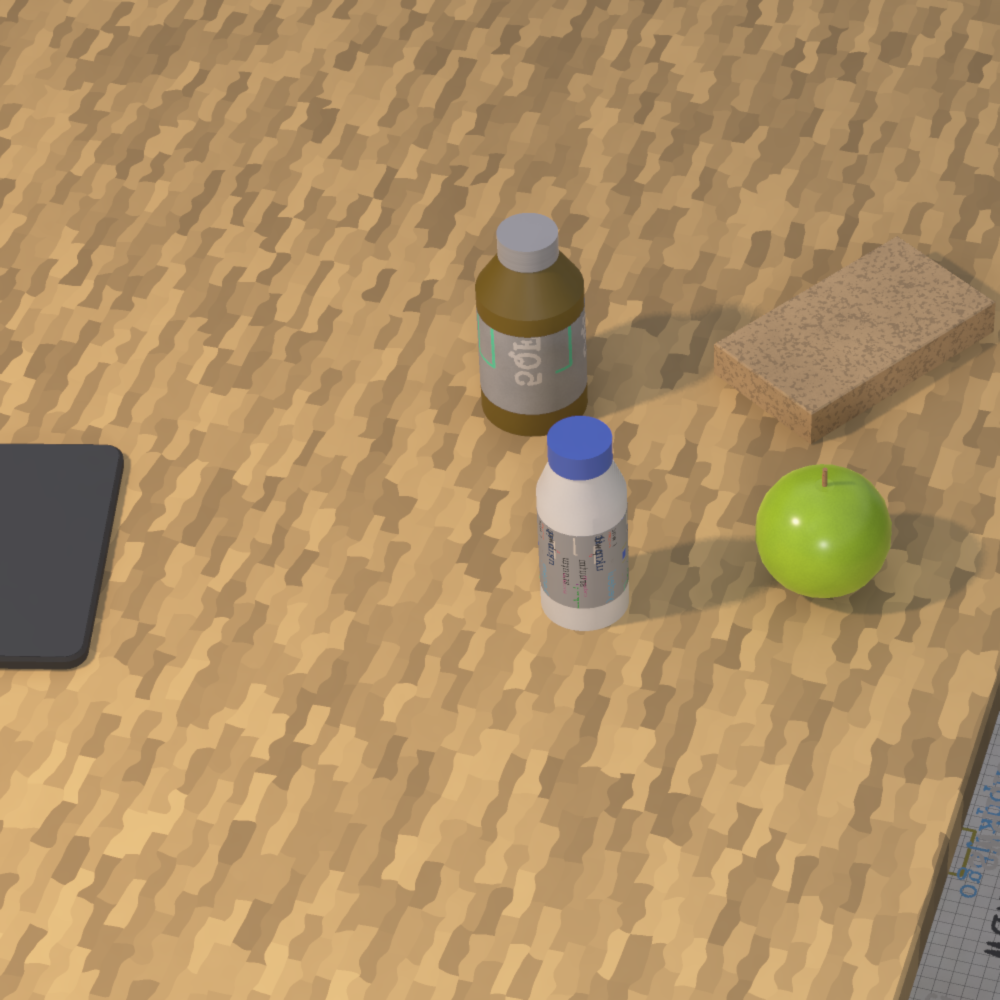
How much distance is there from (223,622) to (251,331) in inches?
8.37

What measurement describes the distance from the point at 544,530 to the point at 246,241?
0.334 metres

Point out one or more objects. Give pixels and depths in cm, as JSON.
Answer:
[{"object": "box", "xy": [853, 339], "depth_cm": 192.3}]

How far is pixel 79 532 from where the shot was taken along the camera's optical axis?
1861 mm

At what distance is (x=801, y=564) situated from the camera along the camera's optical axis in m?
1.785

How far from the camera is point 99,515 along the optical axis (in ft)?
6.134

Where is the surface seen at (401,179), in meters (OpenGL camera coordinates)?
(-0.053, 0.173, -2.066)

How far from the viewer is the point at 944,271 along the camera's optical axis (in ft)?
6.427

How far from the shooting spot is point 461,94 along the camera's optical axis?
2.119m

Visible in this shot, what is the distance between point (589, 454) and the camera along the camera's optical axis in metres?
1.745

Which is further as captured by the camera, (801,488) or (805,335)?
(805,335)

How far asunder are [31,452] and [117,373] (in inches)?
3.04

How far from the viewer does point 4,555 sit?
1.852 m

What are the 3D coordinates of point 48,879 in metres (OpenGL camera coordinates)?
(-0.202, -0.170, -1.710)

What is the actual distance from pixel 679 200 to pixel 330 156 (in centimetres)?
19.4

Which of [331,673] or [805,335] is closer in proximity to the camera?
[331,673]

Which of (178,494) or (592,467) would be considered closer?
(592,467)

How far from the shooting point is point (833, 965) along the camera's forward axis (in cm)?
165.6
